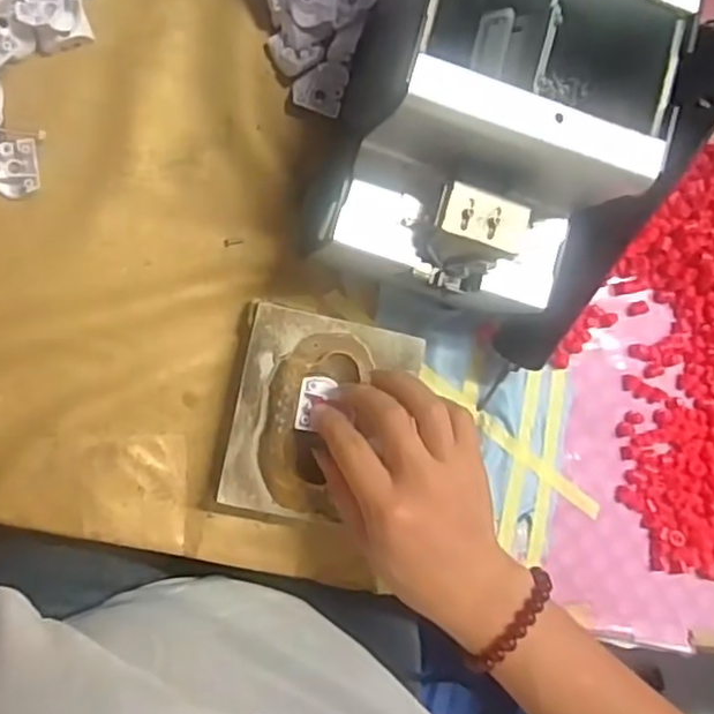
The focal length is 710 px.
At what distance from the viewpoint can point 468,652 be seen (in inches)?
15.50

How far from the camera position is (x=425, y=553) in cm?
36.7

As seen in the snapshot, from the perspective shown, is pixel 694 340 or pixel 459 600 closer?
pixel 459 600

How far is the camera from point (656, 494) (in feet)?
1.653

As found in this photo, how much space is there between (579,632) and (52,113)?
401 millimetres

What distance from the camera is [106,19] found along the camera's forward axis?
397 millimetres

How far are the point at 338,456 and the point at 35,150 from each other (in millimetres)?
240

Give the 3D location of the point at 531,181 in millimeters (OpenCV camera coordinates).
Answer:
(89, -94, 388)

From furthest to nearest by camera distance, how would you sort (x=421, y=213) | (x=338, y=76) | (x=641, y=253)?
(x=641, y=253), (x=338, y=76), (x=421, y=213)

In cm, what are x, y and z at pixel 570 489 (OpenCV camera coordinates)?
(13.0, 8.1, 48.8)

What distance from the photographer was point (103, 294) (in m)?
0.396

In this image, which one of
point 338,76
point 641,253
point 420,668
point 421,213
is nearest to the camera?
point 421,213

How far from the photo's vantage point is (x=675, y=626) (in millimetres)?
521

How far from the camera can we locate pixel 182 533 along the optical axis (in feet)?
1.373

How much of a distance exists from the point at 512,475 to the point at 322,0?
31.7 cm

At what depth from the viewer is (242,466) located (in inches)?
15.87

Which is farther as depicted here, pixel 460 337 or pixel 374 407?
pixel 460 337

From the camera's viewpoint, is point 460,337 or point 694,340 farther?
point 694,340

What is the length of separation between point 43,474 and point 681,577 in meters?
0.413

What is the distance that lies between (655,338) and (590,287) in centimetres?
11.8

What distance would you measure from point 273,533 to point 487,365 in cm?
16.8

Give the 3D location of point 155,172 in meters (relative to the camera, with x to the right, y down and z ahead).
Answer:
(-0.122, -0.111, 0.406)

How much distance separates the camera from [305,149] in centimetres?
43.2
